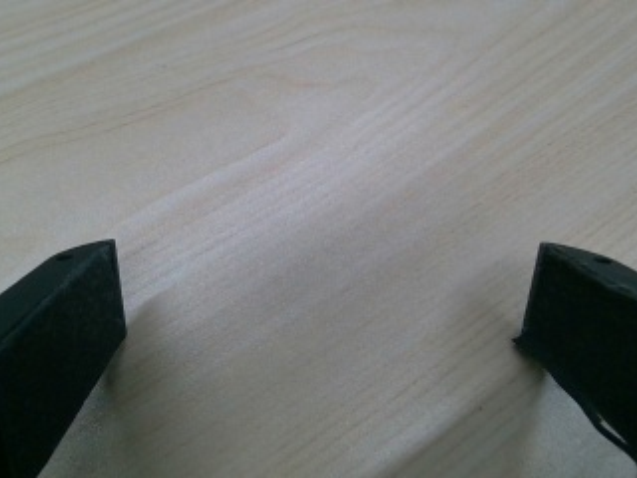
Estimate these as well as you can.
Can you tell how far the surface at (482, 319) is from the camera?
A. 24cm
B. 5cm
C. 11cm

C. 11cm

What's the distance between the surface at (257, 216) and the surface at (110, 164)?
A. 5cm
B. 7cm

A. 5cm

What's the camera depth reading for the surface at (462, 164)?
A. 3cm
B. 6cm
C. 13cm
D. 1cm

C. 13cm

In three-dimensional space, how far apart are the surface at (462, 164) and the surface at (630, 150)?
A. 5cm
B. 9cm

A. 5cm

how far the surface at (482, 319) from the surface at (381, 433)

4cm

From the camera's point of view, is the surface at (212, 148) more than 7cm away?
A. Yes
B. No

A. Yes

